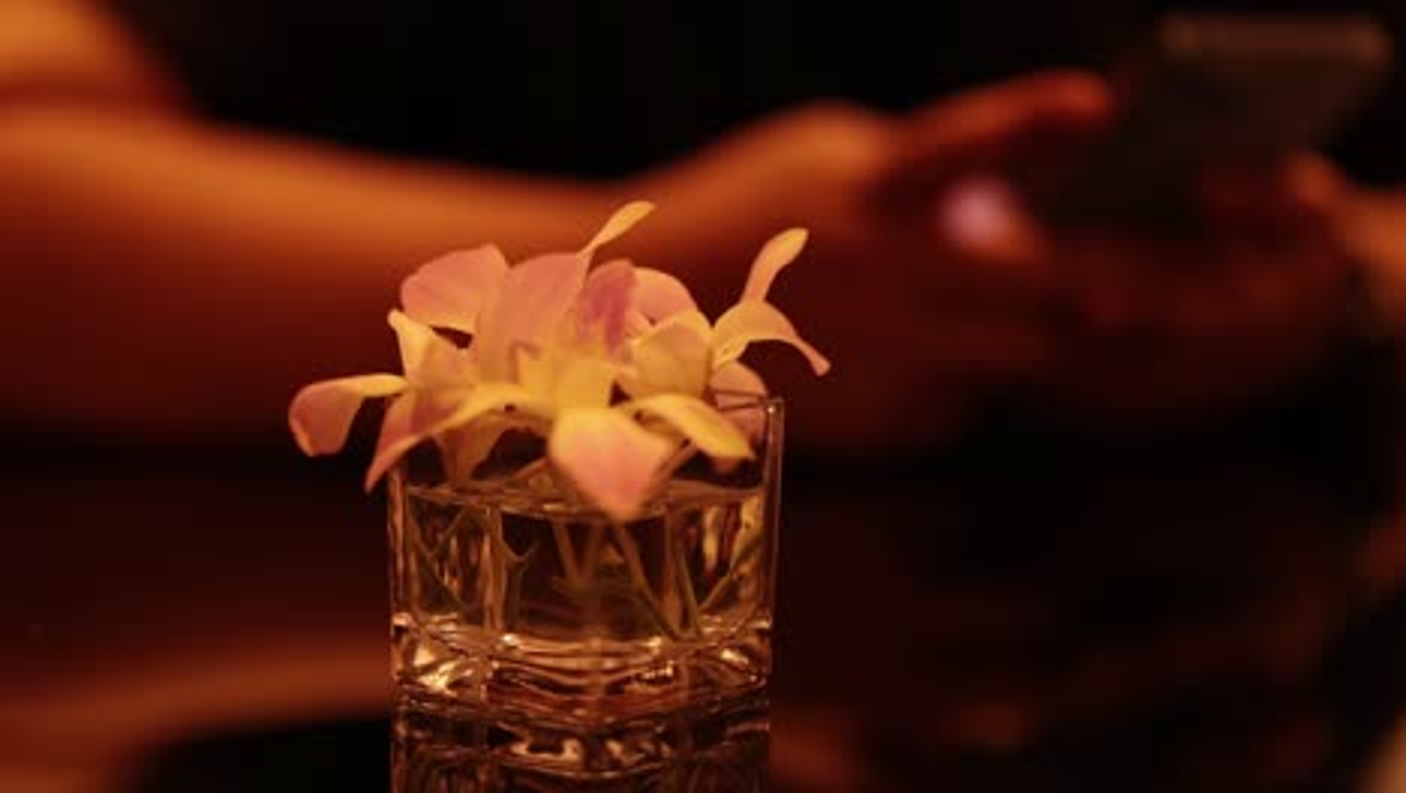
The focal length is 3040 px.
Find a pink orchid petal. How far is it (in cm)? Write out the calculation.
Location: (440, 419)
Edges: (377, 446), (518, 385)
Apparent size = √((518 − 377)² + (446 − 385)²) = 154 px
Actual size ≈ 2.7 cm
Distance from the camera = focal length × actual size / apparent size = 3040 × 2.7 / 154 = 53.3 cm
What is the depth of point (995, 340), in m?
1.111
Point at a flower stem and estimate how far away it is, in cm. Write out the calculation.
Location: (641, 581)
Edges: (611, 521), (671, 638)
Apparent size = √((671 − 611)² + (638 − 521)²) = 131 px
Actual size ≈ 2.3 cm
Distance from the camera = focal length × actual size / apparent size = 3040 × 2.3 / 131 = 53.4 cm
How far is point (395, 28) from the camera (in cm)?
147.4
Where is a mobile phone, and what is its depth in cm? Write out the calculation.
Location: (1218, 109)
Edges: (1034, 202), (1380, 25)
Apparent size = √((1380 − 1034)² + (202 − 25)²) = 389 px
Actual size ≈ 12.9 cm
Distance from the camera = focal length × actual size / apparent size = 3040 × 12.9 / 389 = 100.8 cm
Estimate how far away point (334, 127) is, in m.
1.476
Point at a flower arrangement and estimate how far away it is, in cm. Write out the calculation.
Location: (566, 364)
Edges: (295, 401), (818, 352)
Apparent size = √((818 − 295)² + (401 − 352)²) = 525 px
Actual size ≈ 9.3 cm
Distance from the camera = focal length × actual size / apparent size = 3040 × 9.3 / 525 = 53.9 cm
